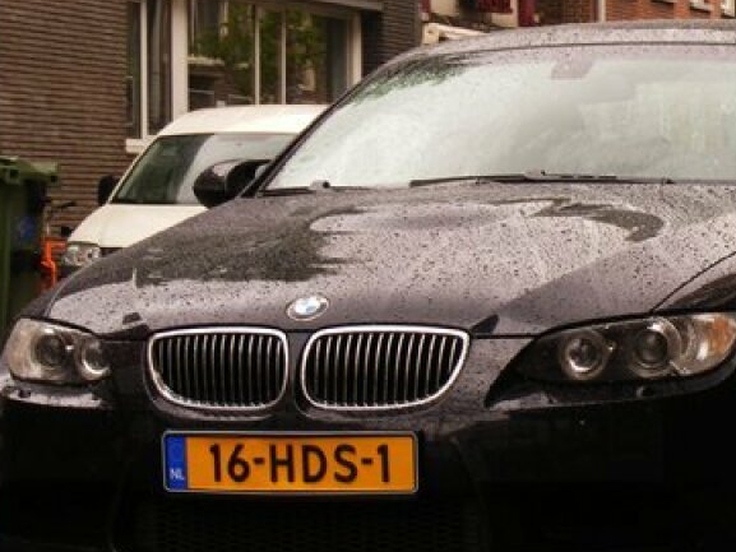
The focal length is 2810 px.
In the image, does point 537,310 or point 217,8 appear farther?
point 217,8

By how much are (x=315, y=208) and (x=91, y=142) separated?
63.2 feet

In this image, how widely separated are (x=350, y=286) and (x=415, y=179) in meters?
1.17

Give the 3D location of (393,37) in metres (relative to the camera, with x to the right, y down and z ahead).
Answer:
(0.30, -2.79, 32.90)

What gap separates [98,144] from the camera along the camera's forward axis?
26.5 meters

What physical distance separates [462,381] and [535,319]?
0.72ft

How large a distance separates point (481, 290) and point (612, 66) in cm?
171

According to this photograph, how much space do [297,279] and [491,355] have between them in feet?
1.83

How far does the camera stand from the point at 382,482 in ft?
20.3

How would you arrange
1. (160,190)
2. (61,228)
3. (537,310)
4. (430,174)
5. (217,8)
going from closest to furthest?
1. (537,310)
2. (430,174)
3. (160,190)
4. (61,228)
5. (217,8)

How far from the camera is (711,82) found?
7.71m

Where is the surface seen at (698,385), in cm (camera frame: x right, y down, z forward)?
(73, 24, 620)

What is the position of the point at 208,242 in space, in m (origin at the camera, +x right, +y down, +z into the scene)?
(-0.39, -0.08, 6.98)

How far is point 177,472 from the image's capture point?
639 cm

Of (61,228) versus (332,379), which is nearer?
(332,379)

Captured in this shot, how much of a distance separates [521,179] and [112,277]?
117 centimetres

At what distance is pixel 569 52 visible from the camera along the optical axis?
26.3ft

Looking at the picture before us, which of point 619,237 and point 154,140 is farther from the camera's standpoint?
point 154,140

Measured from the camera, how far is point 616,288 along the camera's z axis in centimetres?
630

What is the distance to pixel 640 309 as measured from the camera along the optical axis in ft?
20.5

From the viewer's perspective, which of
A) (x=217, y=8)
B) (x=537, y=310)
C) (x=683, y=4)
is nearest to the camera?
(x=537, y=310)

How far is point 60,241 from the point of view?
19.9 m

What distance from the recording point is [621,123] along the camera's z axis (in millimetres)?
7583
